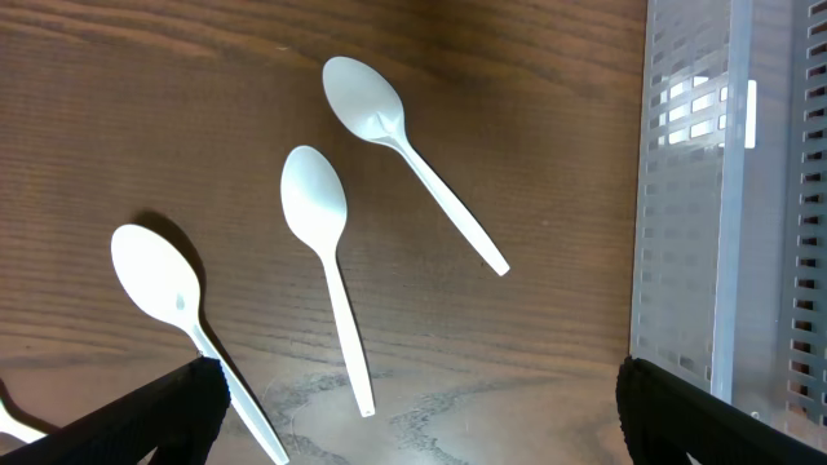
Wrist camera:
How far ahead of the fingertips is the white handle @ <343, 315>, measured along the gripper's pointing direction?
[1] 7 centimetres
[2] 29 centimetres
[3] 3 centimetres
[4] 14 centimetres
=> 4
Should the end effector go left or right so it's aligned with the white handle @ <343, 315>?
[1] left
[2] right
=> 1
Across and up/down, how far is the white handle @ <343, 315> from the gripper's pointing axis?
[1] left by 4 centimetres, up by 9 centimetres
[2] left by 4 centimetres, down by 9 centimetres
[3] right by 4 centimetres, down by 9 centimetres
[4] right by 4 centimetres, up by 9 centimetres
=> 2
